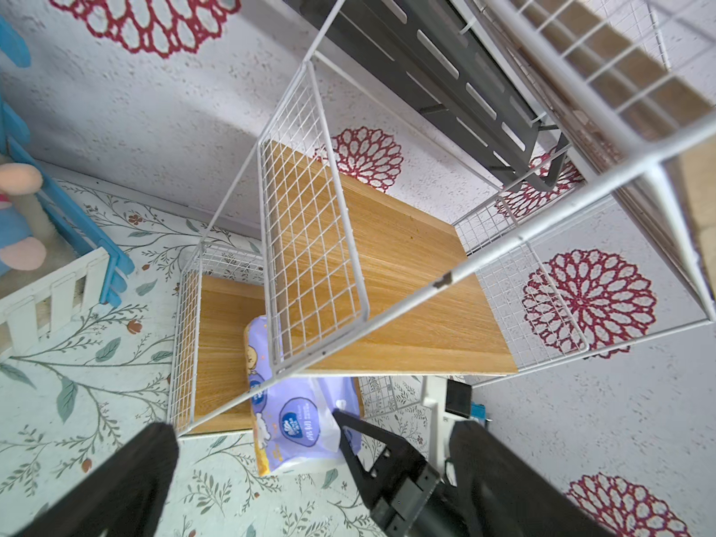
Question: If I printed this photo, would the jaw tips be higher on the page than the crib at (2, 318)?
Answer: No

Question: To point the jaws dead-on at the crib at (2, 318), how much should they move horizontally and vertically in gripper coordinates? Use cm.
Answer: Left: 24.3 centimeters, then down: 4.9 centimeters

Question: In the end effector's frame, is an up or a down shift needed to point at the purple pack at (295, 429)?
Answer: Down

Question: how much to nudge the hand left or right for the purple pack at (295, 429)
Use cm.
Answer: Left: 2.5 centimeters

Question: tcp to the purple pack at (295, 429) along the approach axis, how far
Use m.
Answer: Approx. 0.135 meters

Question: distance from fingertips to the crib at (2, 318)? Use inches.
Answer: Approx. 10.9 inches

